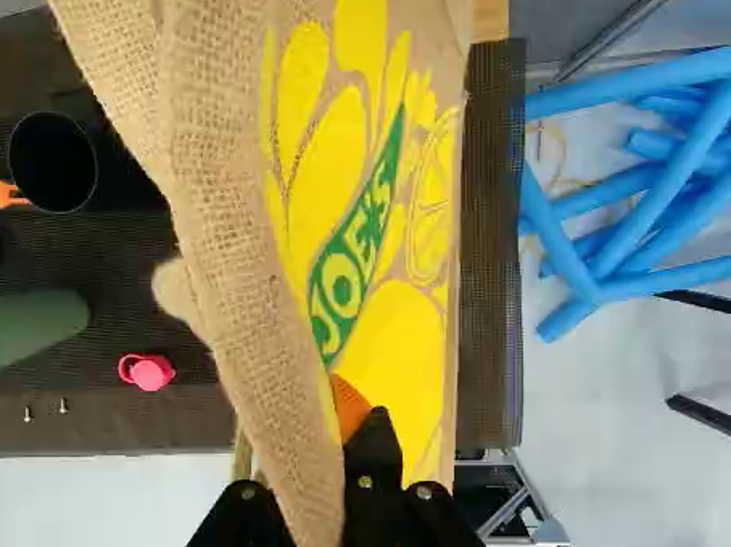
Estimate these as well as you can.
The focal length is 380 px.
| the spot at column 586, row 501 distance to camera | 47.6 inches |
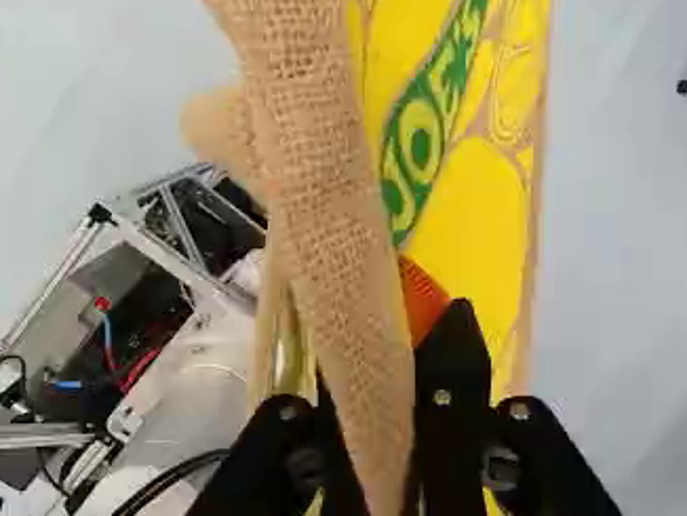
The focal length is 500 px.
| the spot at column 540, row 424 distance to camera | 4.8 inches |
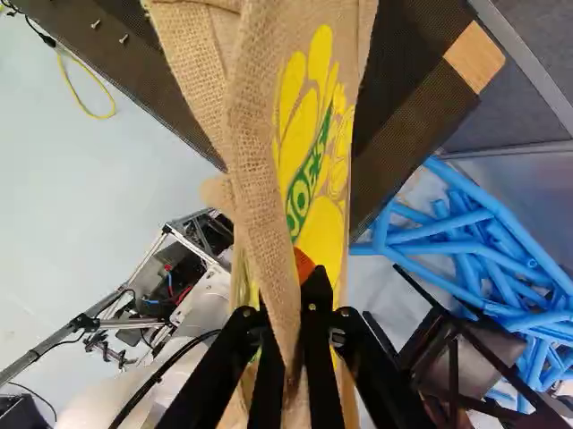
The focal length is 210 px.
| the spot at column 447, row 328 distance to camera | 33.1 inches |
